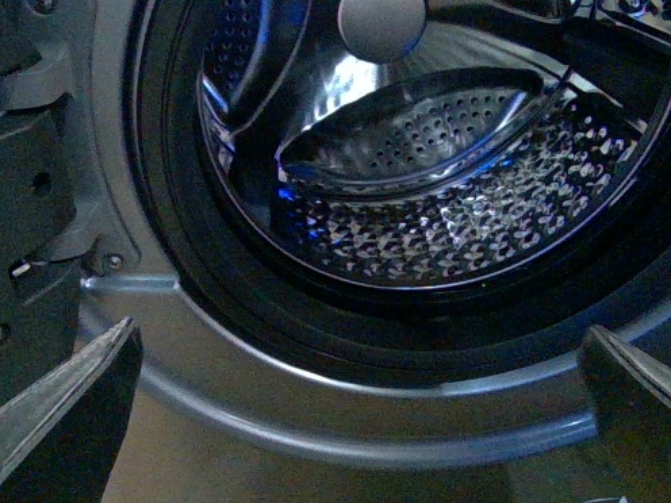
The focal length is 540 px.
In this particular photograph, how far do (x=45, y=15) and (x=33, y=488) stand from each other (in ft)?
0.73

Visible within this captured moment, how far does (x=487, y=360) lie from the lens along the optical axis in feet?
1.29

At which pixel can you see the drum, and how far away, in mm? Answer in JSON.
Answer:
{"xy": [455, 179], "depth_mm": 768}

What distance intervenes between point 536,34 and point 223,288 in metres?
0.59

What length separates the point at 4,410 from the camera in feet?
0.23

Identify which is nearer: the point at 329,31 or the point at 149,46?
the point at 149,46

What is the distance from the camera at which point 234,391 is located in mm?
375

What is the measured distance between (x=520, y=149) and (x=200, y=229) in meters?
0.57

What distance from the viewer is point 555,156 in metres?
0.71

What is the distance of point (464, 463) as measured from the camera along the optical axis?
0.43 m

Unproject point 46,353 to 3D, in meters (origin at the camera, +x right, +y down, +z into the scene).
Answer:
(-0.146, 0.052, 0.265)

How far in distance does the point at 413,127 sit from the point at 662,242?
448 mm

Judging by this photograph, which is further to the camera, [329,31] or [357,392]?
[329,31]

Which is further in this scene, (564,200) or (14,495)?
(564,200)

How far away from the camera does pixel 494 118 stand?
2.525 ft

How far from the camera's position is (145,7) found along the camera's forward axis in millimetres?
232

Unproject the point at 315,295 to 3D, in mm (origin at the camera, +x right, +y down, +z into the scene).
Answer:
(-15, 32, 397)

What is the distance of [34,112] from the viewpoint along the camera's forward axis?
0.23 m
